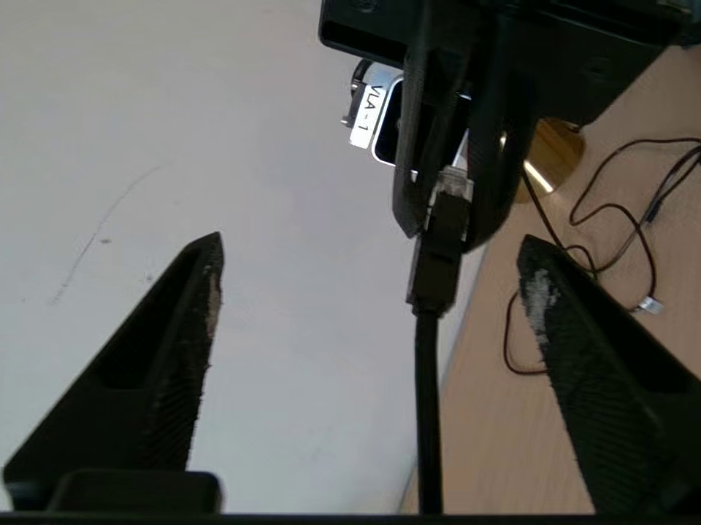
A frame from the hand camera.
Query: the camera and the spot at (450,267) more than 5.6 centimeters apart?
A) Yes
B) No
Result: A)
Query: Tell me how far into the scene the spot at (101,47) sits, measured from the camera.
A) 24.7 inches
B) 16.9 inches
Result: B)
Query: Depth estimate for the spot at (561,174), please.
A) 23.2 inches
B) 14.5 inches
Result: A)
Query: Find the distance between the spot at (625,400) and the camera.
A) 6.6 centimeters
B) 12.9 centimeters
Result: A)
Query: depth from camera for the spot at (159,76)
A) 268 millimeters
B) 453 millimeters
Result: B)
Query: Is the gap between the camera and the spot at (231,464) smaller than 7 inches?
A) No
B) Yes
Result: A)
